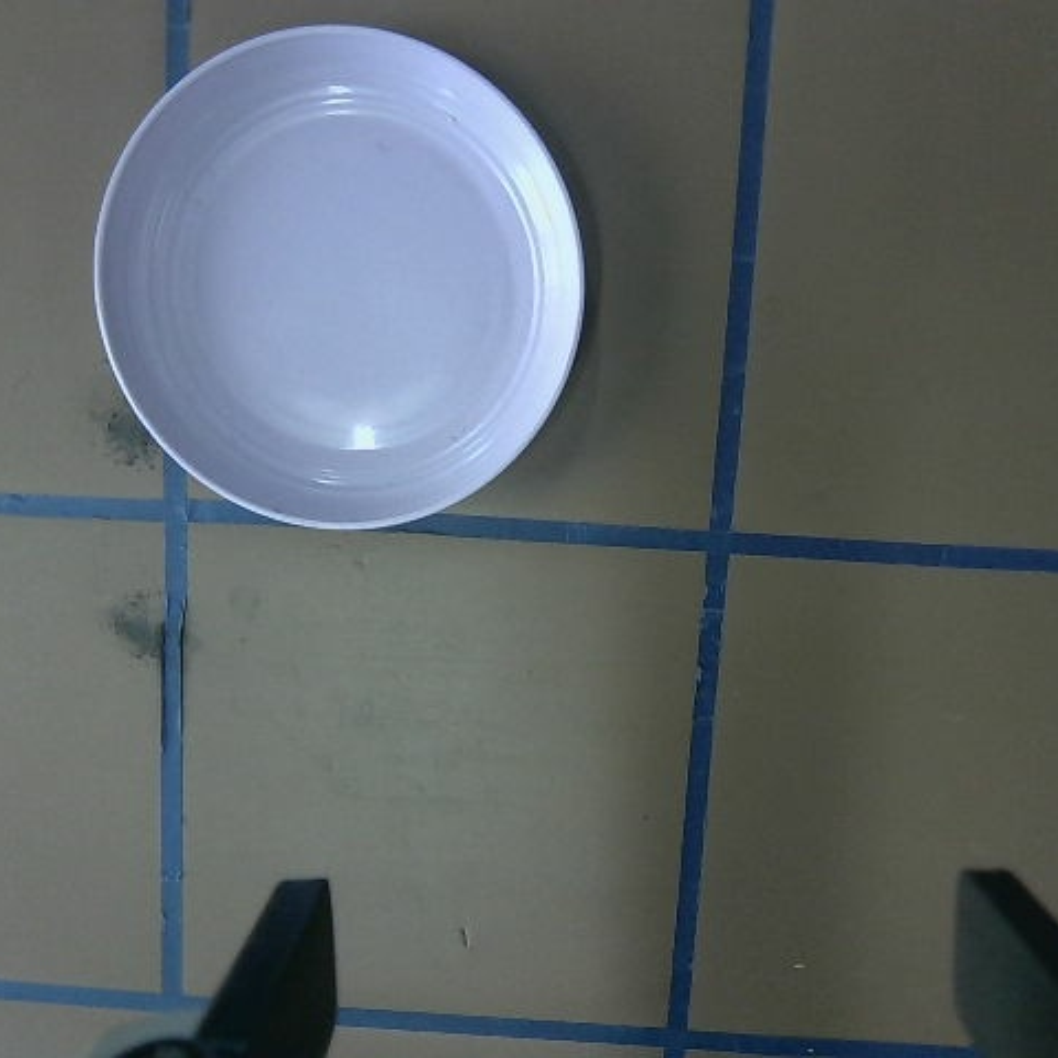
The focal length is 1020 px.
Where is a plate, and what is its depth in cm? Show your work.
Location: (342, 274)
Endpoints: (95, 277), (583, 277)
Span in pixels = 583 - 95 = 488 px
Real span ≈ 19.7 cm
Distance from the camera = focal length × real span / span in pixels = 1020 × 19.7 / 488 = 41.2 cm
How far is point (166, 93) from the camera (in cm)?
42.7
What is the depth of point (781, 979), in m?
0.476
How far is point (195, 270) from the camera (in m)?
0.430
